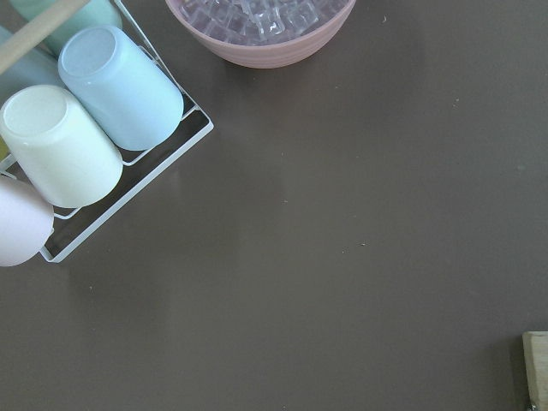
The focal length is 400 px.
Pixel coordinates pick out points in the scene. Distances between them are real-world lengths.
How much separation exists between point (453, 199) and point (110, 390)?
0.391 meters

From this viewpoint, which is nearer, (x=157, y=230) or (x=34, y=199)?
(x=34, y=199)

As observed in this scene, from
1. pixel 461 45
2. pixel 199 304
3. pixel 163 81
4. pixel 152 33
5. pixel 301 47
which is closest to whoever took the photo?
pixel 163 81

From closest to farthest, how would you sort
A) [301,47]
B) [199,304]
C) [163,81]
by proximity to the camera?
[163,81] → [301,47] → [199,304]

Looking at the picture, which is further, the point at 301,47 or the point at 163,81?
the point at 301,47

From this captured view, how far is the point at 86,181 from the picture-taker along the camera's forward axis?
32.3 centimetres

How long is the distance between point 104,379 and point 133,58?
30.7 centimetres

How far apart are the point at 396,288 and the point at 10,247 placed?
0.341 meters

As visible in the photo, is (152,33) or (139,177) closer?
(139,177)

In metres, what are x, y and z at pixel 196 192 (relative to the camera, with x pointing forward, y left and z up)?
(0.426, 0.083, 0.017)

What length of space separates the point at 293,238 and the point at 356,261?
6.7cm

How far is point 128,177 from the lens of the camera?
1.423 ft

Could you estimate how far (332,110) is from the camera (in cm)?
42.9

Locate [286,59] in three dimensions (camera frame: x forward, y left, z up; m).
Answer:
(0.380, -0.011, 0.142)

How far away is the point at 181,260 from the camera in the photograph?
0.413 m

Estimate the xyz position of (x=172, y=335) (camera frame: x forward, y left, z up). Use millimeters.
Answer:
(399, 102, -128)

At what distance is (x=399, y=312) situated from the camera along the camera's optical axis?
0.385 m

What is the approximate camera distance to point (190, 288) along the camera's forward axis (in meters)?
0.407

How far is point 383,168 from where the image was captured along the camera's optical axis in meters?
0.413

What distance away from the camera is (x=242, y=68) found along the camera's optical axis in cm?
44.8

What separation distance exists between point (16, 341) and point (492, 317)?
47.7 centimetres

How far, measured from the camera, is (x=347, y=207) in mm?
408

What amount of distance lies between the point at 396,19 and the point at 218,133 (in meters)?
0.235
